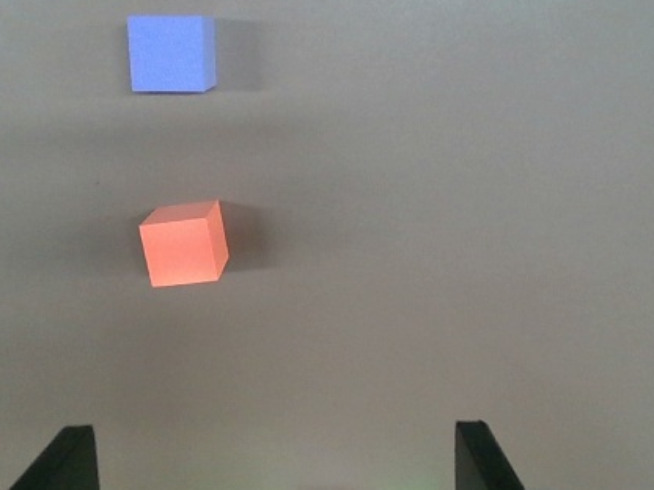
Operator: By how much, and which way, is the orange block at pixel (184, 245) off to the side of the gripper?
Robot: About 4.2 in to the left, I think.
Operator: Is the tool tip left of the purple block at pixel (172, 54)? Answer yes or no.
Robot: No
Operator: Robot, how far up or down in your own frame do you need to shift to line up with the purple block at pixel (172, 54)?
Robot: Looks like 5.9 in up.
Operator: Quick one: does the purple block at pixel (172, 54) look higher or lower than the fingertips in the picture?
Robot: The purple block at pixel (172, 54) is higher in the picture.
